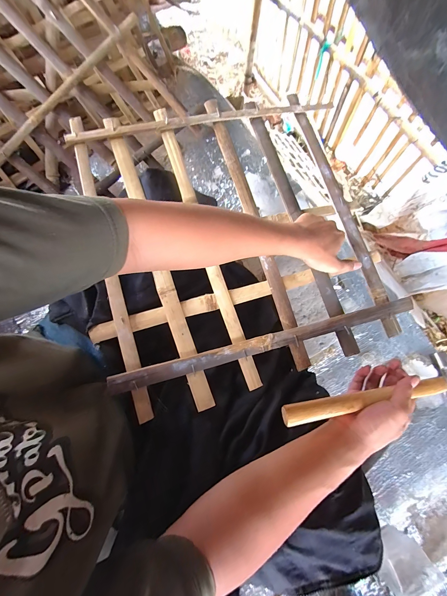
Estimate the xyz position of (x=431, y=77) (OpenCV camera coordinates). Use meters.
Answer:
(0.592, -0.627, 0.740)

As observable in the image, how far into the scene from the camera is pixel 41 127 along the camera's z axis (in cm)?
60.9

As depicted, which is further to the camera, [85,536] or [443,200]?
[443,200]

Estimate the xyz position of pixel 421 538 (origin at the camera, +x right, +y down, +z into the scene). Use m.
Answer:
(0.368, 0.445, 0.482)

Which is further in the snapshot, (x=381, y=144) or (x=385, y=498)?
(x=381, y=144)

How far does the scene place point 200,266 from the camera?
342 mm

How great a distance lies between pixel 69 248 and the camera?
0.214 m

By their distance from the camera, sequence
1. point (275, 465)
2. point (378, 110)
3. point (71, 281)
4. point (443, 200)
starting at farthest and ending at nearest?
point (378, 110) → point (443, 200) → point (275, 465) → point (71, 281)

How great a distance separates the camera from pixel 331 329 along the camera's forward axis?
43.4 cm

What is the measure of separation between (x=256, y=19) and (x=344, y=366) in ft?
6.050

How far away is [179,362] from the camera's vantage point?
392mm

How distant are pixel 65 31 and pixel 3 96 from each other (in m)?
0.211

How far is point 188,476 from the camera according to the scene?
36.2cm

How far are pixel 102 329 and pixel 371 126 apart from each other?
4.945ft

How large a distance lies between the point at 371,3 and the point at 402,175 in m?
0.643

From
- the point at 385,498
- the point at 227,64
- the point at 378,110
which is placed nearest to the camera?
the point at 385,498

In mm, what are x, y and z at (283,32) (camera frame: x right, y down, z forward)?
(335, -1493, 1464)

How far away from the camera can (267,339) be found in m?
0.416

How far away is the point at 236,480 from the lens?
33.4 cm

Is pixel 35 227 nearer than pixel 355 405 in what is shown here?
Yes

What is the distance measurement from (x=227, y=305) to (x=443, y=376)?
1.079 ft

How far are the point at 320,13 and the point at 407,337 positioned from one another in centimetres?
146.4

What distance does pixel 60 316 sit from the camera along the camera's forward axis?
43.9 centimetres
